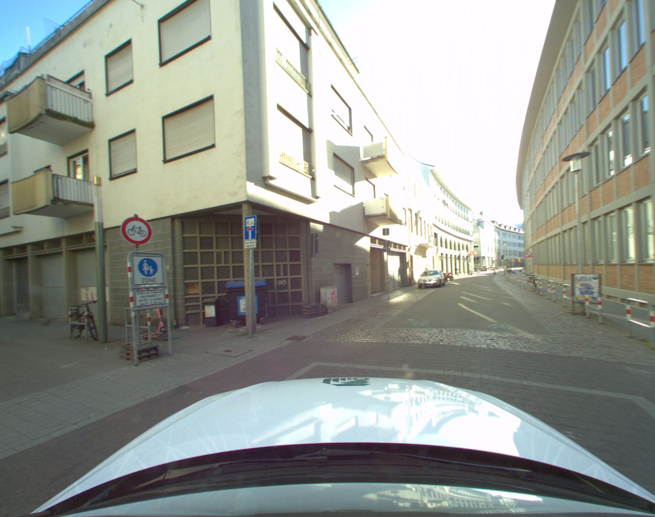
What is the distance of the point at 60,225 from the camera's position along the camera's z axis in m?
13.1

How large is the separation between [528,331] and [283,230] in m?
8.13

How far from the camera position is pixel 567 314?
8267 millimetres

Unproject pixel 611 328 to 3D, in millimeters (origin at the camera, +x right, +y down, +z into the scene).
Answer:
(6678, 1619, 6280)

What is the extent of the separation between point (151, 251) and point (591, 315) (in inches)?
556

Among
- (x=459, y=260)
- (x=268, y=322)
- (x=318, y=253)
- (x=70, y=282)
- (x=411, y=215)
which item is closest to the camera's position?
(x=268, y=322)

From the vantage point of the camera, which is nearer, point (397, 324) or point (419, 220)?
point (397, 324)

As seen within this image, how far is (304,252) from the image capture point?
1088 centimetres

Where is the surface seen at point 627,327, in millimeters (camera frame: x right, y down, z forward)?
(6648, 1494, 5905)

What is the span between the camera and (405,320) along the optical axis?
8304 millimetres

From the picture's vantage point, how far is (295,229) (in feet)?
35.8

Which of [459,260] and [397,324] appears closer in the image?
[397,324]

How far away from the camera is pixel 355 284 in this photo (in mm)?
14464

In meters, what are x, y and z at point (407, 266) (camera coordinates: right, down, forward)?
(7.20, 0.73, 25.10)

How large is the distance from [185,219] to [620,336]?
12.0 meters

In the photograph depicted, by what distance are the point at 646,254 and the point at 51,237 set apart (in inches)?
900

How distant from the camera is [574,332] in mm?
6074

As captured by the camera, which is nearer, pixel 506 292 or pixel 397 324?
pixel 397 324

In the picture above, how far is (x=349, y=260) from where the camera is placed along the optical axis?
550 inches

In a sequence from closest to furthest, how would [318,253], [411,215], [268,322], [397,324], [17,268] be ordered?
[397,324] → [268,322] → [318,253] → [17,268] → [411,215]

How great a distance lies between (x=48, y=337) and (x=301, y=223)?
890 cm

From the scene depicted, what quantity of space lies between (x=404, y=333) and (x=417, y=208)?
26.1 meters

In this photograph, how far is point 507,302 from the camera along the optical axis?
11.1 metres
